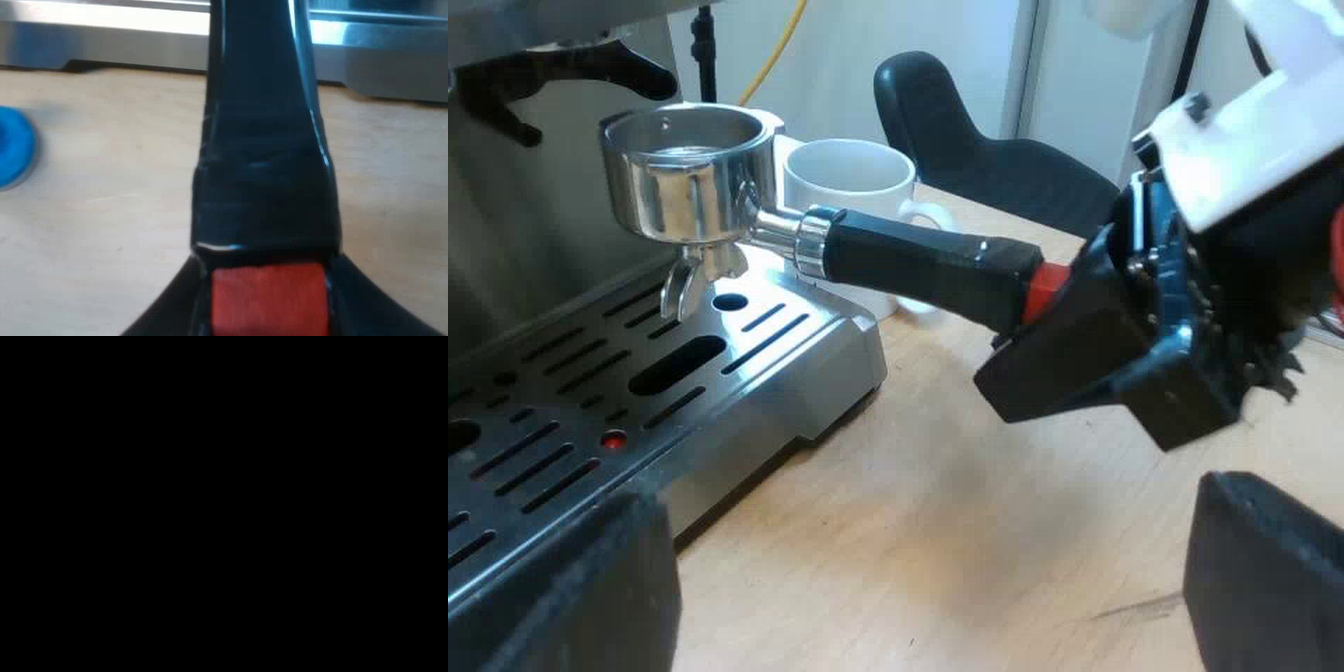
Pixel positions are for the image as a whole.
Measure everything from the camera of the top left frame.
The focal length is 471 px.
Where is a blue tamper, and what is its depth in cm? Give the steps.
Pixel: (11, 146)
Edge pixels: (20, 110), (20, 182)
Span in the image = 182 - 110 = 72 px
True span ≈ 4.2 cm
Distance = focal length × true span / span in the image = 471 × 4.2 / 72 = 27.5 cm
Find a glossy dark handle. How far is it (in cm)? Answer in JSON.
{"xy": [263, 119], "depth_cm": 8.8}
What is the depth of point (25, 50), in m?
0.26
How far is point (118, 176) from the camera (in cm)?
27.4
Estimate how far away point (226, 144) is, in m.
0.09
